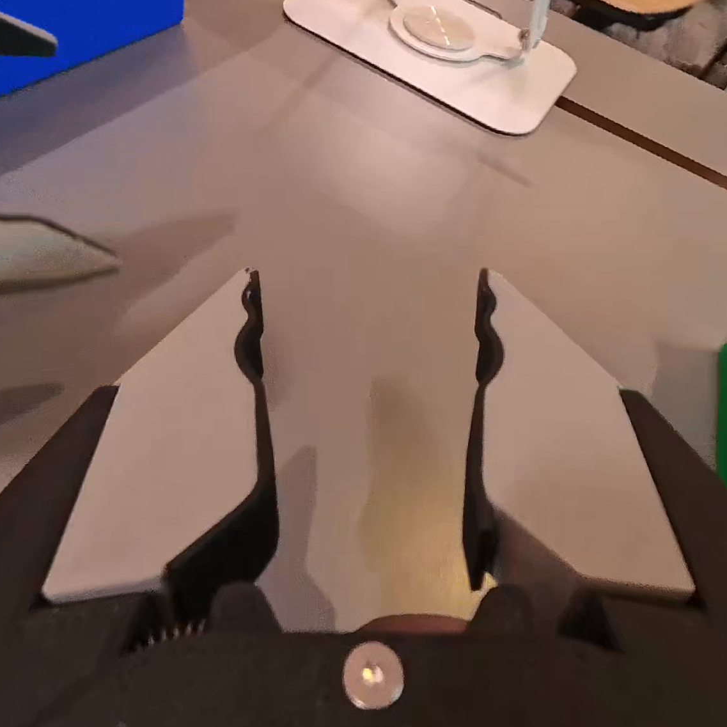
<question>How far is pixel (415, 392) from pixel (212, 22)? Measure in inches.</question>
<answer>13 in</answer>
<question>Determine whether pixel (690, 517) is positioned farther from the camera than pixel (60, 399). Yes or no?</question>
<answer>no</answer>
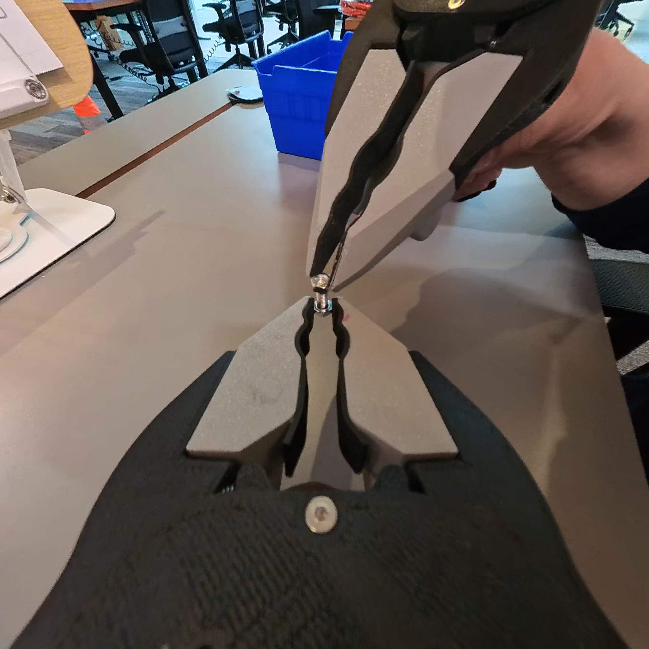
<question>How far is pixel (219, 492) from pixel (149, 340)? Measure in inches.</question>
<answer>8 in</answer>
<question>Determine whether pixel (395, 387) is positioned farther from the camera than pixel (416, 20). Yes or no?</question>
<answer>no</answer>
